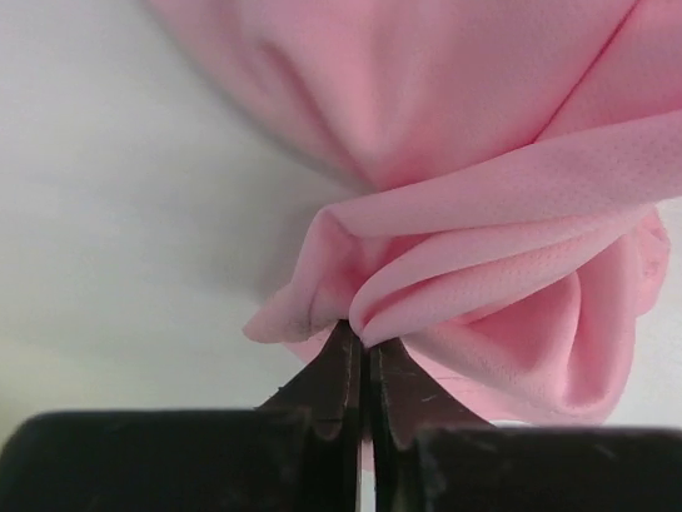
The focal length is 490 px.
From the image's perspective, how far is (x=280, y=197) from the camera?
0.485 ft

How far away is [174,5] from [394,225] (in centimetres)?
8.1

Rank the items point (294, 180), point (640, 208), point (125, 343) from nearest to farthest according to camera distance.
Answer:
point (640, 208) < point (294, 180) < point (125, 343)

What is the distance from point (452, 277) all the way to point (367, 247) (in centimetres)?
2.7

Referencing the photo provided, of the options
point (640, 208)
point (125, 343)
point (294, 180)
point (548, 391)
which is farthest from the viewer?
point (125, 343)

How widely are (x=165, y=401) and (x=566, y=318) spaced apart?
140 millimetres

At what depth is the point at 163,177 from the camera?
150 millimetres

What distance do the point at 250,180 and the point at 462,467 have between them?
0.414 feet

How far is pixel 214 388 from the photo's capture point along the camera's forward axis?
0.578ft

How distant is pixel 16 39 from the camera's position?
0.461ft

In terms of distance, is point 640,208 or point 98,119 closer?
point 640,208

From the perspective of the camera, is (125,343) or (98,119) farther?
(125,343)

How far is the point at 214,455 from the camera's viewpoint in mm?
33

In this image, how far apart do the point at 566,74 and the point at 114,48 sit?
0.387 feet

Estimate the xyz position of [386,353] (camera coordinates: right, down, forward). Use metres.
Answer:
(0.010, 0.022, 0.108)

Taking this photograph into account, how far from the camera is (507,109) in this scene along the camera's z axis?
111 millimetres

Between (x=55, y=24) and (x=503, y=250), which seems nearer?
(x=503, y=250)

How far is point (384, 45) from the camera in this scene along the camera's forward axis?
0.388 feet

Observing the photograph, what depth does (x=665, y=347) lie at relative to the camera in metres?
0.151

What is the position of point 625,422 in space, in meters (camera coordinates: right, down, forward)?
(0.020, 0.011, 0.032)

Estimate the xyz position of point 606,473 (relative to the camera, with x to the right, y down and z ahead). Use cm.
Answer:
(1.7, 1.4, 3.1)

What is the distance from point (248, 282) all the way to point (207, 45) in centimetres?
7.0

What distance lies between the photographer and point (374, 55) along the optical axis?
0.119 m
